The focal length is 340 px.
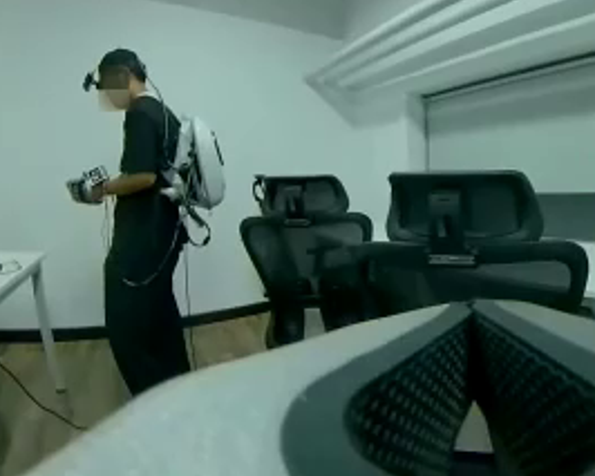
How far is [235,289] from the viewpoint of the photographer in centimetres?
304.6

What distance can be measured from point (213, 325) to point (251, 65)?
213.6 centimetres

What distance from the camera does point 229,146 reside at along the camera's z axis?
278.9 cm

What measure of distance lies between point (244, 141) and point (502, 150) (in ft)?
6.547

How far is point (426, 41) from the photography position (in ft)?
6.202

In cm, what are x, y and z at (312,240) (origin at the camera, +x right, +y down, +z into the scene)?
(5.3, 0.9, 134.9)

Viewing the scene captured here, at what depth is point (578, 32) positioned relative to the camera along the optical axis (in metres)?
1.042

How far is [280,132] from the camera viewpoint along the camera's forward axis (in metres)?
2.911

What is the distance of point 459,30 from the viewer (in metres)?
1.612

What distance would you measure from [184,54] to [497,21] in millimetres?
2327

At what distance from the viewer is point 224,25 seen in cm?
262.7

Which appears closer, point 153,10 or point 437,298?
point 437,298

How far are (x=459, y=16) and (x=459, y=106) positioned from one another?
0.816 metres

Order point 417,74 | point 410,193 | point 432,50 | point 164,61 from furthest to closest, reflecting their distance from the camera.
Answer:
point 164,61, point 417,74, point 432,50, point 410,193

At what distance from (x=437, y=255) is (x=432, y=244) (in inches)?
1.04

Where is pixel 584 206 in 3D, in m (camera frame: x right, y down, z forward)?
(1.258, -0.072, 1.155)

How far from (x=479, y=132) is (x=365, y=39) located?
39.90 inches

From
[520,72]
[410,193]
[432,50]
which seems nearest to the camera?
[410,193]

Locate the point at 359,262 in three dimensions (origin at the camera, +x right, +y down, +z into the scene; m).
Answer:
(0.135, 0.058, 0.790)

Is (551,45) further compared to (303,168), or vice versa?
(303,168)

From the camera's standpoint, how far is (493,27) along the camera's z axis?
139.9 centimetres

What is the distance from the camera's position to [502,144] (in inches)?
71.38

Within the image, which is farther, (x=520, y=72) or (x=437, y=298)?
(x=520, y=72)
